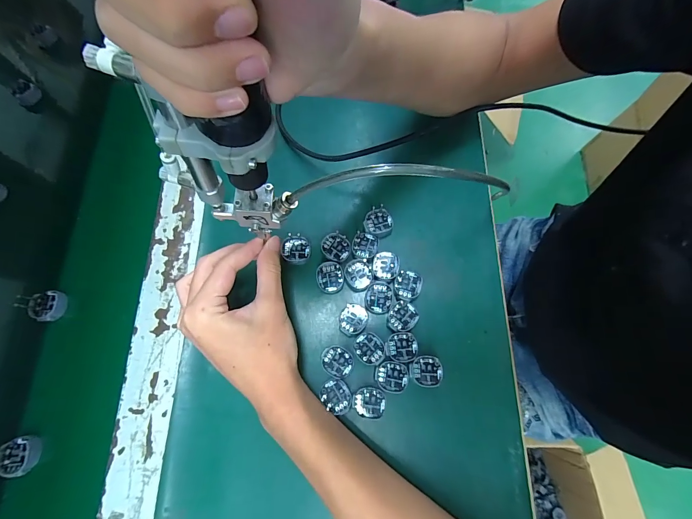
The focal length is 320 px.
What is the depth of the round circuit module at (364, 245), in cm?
31.3
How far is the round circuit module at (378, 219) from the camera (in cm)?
31.6
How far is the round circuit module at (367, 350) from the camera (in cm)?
28.2
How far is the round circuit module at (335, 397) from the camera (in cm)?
27.1
